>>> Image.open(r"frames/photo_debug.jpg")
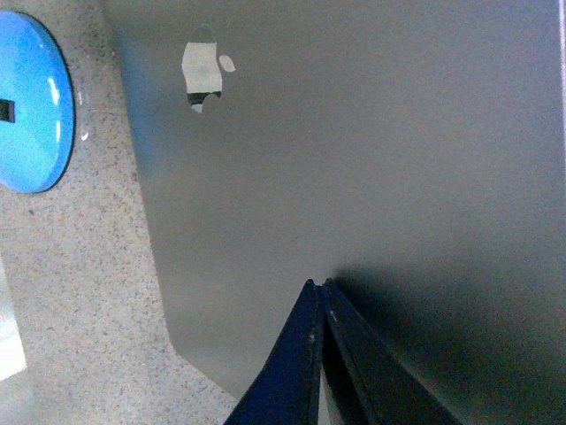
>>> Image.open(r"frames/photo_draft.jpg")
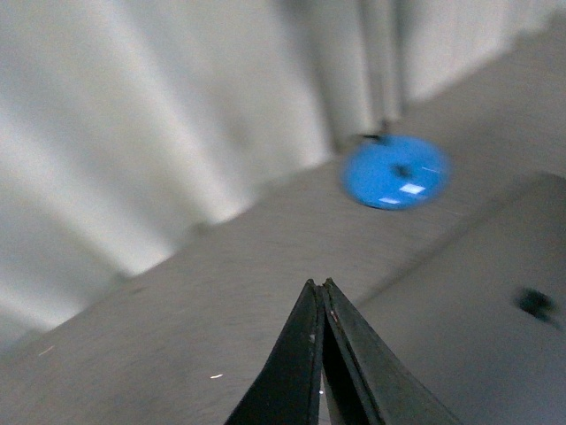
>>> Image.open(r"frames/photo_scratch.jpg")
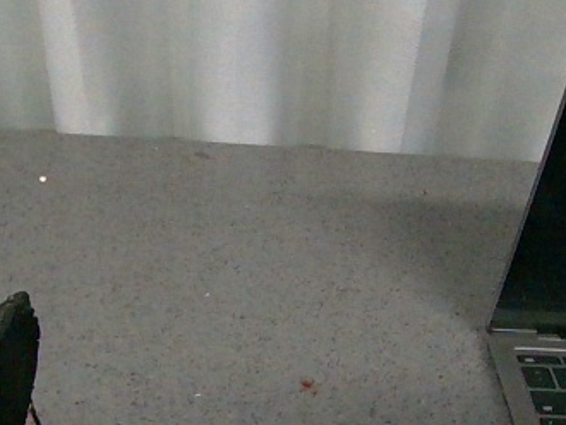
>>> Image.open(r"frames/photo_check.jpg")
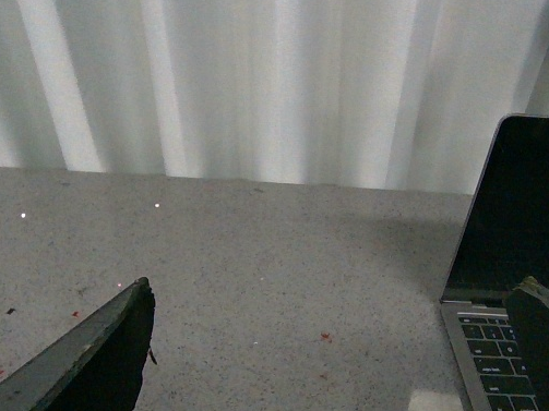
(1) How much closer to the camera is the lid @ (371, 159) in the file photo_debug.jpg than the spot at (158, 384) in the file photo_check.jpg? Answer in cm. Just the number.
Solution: 27.6
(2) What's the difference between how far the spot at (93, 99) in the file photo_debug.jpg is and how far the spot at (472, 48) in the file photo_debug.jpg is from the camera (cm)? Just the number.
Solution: 17.9
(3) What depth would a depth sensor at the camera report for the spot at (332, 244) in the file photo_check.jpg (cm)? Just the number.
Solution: 51.9
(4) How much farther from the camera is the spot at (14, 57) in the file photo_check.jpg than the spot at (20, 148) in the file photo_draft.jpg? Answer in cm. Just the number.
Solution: 25.7
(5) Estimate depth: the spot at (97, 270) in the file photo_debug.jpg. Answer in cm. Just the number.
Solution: 27.3
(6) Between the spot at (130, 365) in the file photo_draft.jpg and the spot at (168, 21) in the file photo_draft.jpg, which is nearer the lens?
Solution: spot at (168, 21) in the file photo_draft.jpg
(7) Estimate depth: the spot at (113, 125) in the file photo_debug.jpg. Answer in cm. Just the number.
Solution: 23.6
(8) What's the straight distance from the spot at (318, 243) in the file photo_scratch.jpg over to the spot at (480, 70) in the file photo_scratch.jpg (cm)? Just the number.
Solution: 25.3
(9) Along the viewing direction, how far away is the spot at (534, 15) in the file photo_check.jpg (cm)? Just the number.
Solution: 49.2
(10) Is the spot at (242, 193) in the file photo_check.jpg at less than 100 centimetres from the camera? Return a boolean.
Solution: true
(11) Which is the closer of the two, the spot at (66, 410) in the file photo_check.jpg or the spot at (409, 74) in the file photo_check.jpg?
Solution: spot at (66, 410) in the file photo_check.jpg
